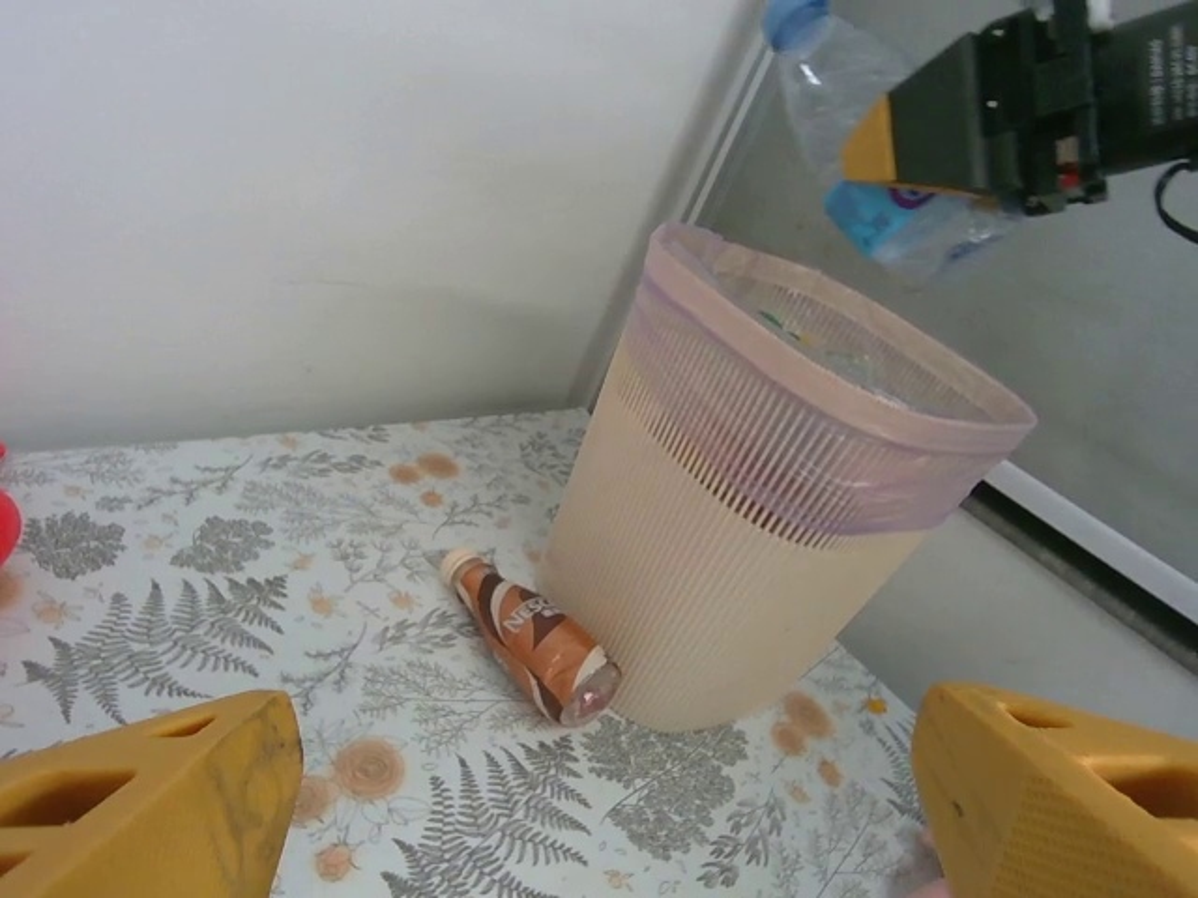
Question: If the robot picked up the bin at (x=749, y=564), which horizontal direction would it need to carry it to reach the brown bottle?
Answer: left

Question: Quick check: is the brown bottle too wide for fingers that open to 2 cm? Return a boolean.
Answer: true

